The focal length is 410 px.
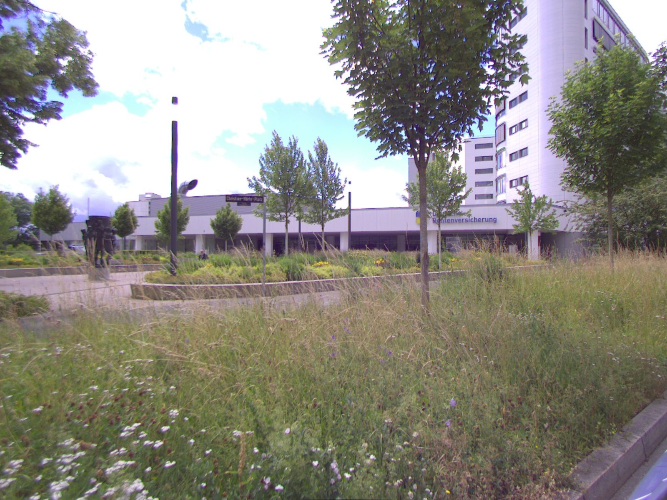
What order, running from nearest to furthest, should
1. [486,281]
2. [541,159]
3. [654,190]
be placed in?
[486,281], [654,190], [541,159]

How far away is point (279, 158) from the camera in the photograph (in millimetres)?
19512

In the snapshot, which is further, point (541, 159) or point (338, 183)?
point (541, 159)

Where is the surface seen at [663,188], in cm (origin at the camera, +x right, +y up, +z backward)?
(1339, 240, -1629)

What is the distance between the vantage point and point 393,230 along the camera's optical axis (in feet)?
149

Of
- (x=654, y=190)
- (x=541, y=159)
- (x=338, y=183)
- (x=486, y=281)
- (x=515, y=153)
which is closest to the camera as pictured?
(x=486, y=281)

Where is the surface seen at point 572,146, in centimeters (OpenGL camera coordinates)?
(689, 286, -1164)

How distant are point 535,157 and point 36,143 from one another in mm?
47816

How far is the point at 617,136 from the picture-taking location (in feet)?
33.6

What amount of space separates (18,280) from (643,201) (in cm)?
2967

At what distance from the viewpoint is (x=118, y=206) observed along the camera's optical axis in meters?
38.1

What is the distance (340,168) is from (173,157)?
436 inches

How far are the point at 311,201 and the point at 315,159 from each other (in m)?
3.41

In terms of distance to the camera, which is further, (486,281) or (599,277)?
(486,281)

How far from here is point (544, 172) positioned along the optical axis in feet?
149

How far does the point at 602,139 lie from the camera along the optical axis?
35.1ft

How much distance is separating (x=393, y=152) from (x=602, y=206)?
15136mm

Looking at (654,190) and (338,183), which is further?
(338,183)

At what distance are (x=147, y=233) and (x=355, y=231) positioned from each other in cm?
2796

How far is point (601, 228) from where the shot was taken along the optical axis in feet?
61.2

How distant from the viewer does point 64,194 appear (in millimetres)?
32233

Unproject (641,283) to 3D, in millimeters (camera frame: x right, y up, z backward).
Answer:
(5710, -591, -7480)

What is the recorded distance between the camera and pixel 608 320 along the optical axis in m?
6.09
